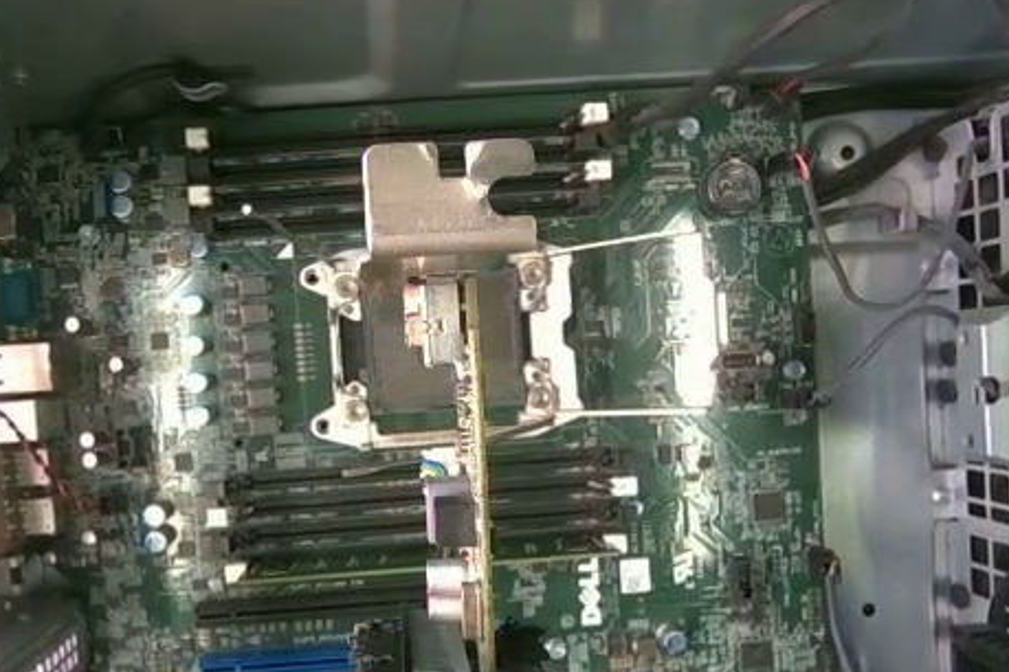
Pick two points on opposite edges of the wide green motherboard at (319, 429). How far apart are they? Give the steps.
Real span ~ 28.8 cm
Endpoints: (43, 440), (811, 411)
Span in the image = sqrt((811 - 43)**2 + (440 - 411)**2) = 769 px
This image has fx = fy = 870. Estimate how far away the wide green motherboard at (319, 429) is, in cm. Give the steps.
Distance = focal length * real span / span in the image = 870 * 28.8 / 769 = 32.6 cm
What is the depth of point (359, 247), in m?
0.324
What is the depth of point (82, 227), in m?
0.320
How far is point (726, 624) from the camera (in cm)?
33.4
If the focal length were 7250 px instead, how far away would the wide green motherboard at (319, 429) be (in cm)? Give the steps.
Distance = focal length * real span / span in the image = 7250 * 28.8 / 769 = 271.5 cm
